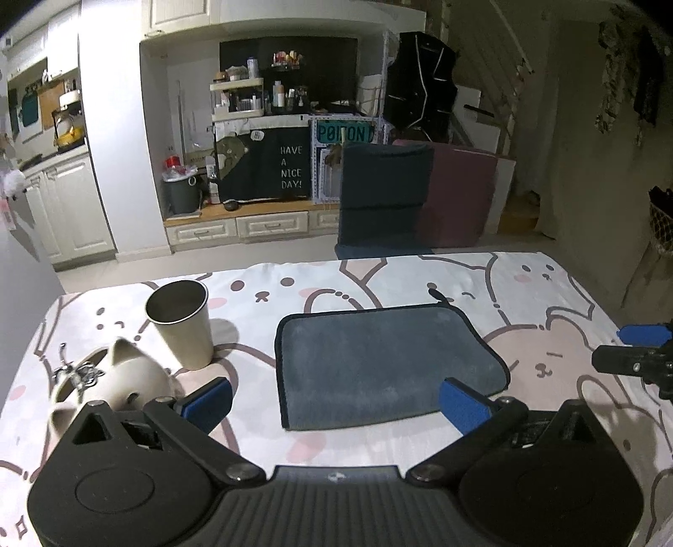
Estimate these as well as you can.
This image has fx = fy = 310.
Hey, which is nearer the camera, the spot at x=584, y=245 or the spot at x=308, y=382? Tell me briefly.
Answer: The spot at x=308, y=382 is closest.
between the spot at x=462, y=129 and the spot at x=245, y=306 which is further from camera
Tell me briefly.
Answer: My answer is the spot at x=462, y=129.
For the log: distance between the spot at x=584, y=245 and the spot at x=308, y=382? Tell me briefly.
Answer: About 2.89 meters, straight-line.
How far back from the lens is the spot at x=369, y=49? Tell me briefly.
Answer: It's roughly 1.57 meters from the lens.
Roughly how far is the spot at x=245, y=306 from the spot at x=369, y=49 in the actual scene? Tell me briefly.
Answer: It's about 2.05 meters.
